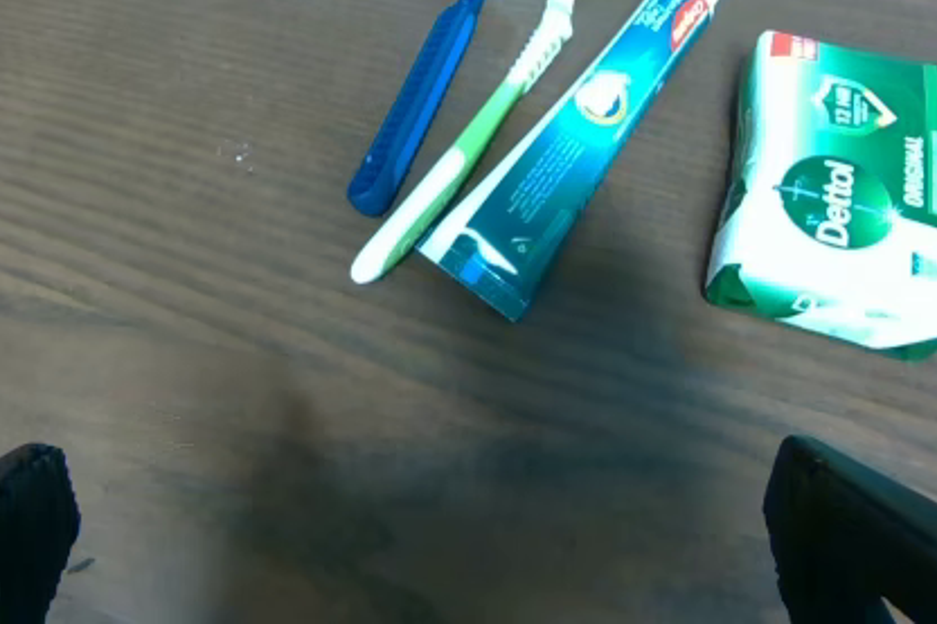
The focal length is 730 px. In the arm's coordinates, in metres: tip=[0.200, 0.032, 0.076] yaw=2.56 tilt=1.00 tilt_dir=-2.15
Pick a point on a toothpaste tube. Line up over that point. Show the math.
Toothpaste tube: pixel (494, 242)
Spot straight below the gripper: (396, 561)
Gap right in the picture ~ 0.026 m
Gap up in the picture ~ 0.078 m
Picture right, in the arm's axes = (cos(yaw), sin(yaw)) = (cos(2.56), sin(2.56)) = (-0.836, 0.549)
Picture up, in the arm's axes = (-sin(yaw), cos(yaw)) = (-0.549, -0.836)
Move = gap right * picture right + gap up * picture up = 0.026 * (-0.836, 0.549) + 0.078 * (-0.549, -0.836) = (-0.065, -0.051) m
Goal = tip + move = (0.200, 0.032) + (-0.065, -0.051) = (0.135, -0.019) m
Length of the move = sqrt((-0.065)**2 + (-0.051)**2) = 0.083 m
Lined up before moving (within 0.02 m)? 0.083 >= 0.02, so no
